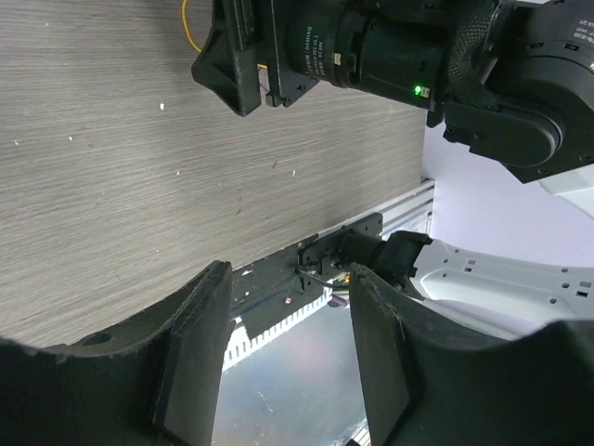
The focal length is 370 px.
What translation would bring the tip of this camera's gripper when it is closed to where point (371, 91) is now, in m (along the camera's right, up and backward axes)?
(0.051, 0.104, -0.083)

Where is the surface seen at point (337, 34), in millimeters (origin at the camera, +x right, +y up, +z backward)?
(24, 115, -219)

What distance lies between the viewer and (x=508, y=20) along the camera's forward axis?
19.6cm

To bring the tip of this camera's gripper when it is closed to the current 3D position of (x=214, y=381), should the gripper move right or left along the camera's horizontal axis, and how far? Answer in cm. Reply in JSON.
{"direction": "left", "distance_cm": 2.4}

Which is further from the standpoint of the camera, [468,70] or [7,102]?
[7,102]

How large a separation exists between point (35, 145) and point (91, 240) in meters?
0.085

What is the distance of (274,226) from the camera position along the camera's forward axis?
460mm

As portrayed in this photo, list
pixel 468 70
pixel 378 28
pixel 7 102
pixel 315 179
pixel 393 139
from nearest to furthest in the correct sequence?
pixel 468 70, pixel 378 28, pixel 7 102, pixel 315 179, pixel 393 139

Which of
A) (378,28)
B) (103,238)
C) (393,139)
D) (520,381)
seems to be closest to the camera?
(520,381)

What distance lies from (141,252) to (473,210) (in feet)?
2.076

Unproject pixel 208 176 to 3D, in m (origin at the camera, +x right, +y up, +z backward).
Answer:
(-0.092, 0.050, -0.374)

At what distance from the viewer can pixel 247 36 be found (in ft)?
0.775

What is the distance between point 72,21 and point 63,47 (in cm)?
2.0

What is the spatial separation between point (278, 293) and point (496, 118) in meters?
0.367

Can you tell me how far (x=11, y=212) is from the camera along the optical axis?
0.262 metres

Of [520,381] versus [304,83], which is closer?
[520,381]

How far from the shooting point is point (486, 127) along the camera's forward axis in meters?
0.187

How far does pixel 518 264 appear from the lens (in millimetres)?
384

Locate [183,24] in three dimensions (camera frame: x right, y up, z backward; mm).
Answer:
(-101, 177, -319)

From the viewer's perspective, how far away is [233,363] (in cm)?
46.2

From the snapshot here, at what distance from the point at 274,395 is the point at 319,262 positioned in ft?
0.688

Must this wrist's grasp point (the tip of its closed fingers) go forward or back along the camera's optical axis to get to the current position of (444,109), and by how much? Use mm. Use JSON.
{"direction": "forward", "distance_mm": 53}

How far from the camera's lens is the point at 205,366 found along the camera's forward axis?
0.342 ft

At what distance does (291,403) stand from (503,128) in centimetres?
53.0

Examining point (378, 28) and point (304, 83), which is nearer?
point (378, 28)

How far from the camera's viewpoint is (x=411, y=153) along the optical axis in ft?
2.195

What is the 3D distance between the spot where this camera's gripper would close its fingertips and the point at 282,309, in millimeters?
370
